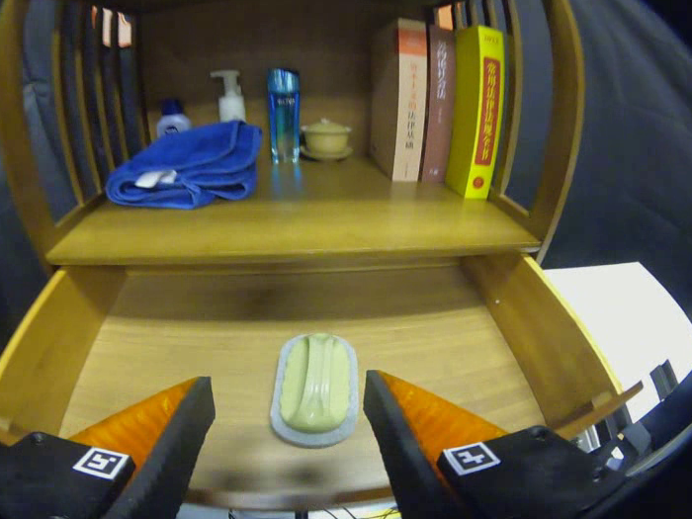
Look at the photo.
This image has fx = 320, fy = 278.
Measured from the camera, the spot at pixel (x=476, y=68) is 32.1 centimetres away.
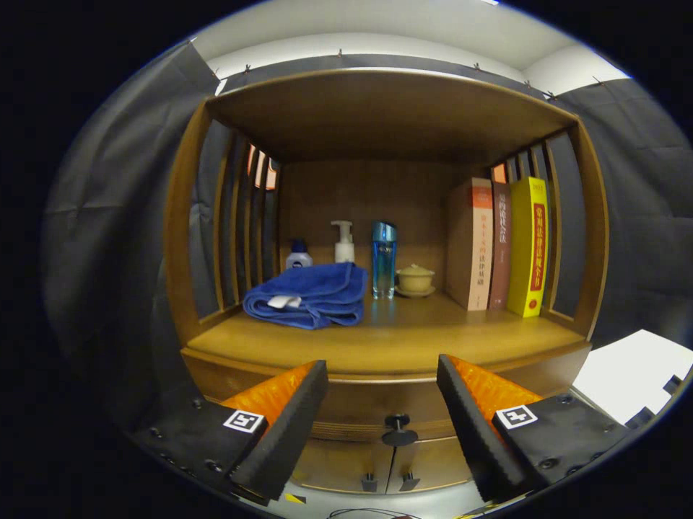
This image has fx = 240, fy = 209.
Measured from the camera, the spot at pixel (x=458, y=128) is 33.3 centimetres away.
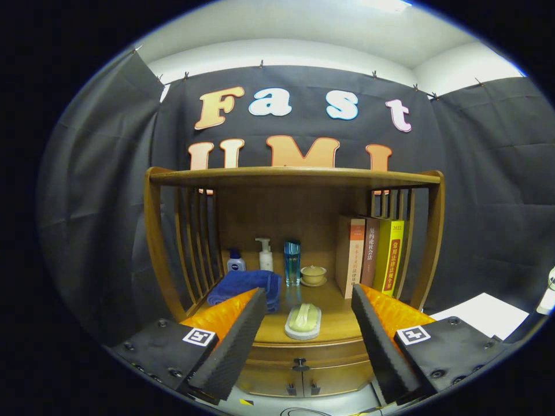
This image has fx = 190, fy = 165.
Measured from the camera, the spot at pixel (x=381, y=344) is 5.5 centimetres away.
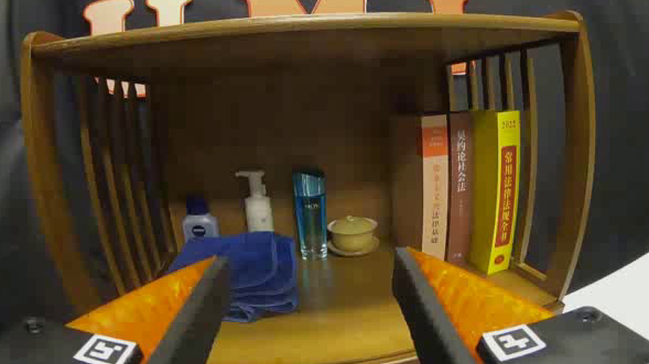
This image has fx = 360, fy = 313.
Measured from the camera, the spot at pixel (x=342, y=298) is 50.9 centimetres away.
